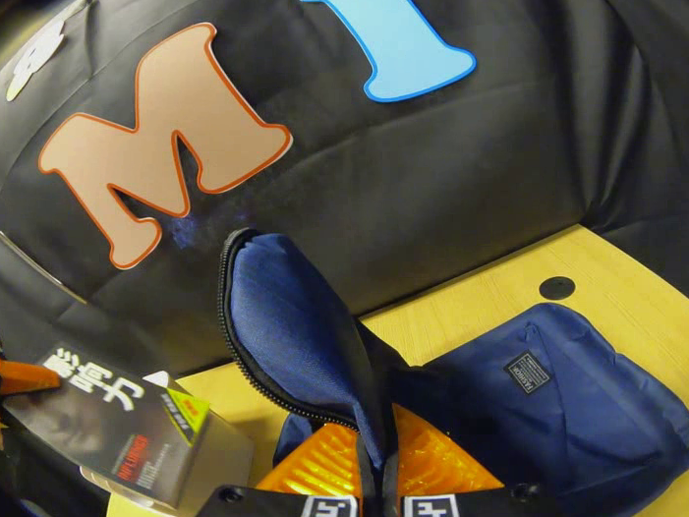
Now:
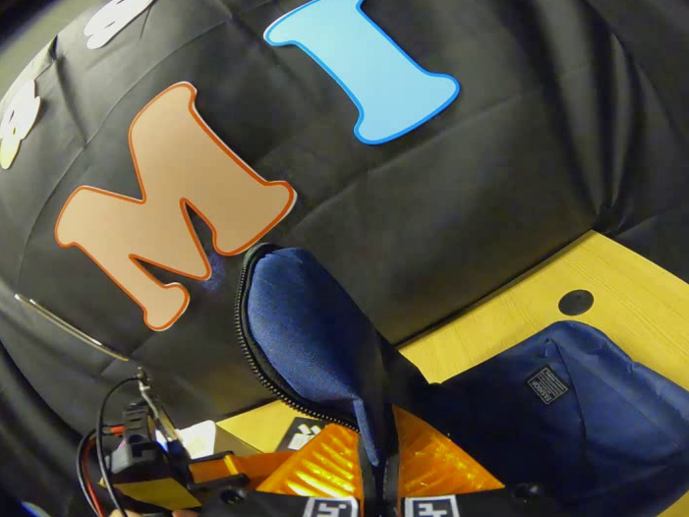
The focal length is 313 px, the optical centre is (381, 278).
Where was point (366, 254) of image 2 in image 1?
[351, 211]
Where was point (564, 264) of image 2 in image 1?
[548, 252]
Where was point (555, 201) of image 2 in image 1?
[548, 189]
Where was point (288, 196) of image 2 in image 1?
[284, 140]
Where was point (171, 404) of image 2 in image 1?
[124, 358]
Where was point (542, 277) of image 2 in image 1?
[524, 261]
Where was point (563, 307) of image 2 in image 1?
[544, 291]
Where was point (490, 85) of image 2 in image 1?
[507, 67]
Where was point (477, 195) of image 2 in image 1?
[473, 168]
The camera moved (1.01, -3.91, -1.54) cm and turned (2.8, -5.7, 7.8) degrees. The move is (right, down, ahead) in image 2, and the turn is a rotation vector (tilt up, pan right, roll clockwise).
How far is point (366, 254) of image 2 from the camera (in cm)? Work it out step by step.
In image 1: (351, 211)
Lens distortion: too large to triangulate
Estimated depth ≈ 42.2 cm
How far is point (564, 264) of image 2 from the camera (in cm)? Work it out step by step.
In image 1: (548, 252)
Lens distortion: too large to triangulate
Estimated depth ≈ 44.3 cm
